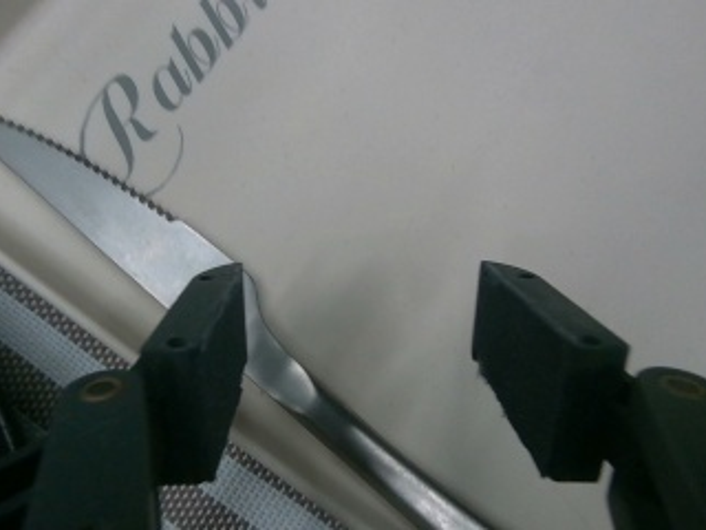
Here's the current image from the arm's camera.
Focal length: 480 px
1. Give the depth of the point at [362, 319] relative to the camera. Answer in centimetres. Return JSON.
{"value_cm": 13.4}
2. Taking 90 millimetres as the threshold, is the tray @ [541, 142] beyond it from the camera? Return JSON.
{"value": true}
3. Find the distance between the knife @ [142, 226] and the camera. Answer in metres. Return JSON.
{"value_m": 0.130}
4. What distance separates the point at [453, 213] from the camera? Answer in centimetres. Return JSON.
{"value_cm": 14.2}
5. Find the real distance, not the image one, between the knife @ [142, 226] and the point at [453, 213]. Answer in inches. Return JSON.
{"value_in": 3.5}
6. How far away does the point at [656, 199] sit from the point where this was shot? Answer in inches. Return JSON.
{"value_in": 5.9}
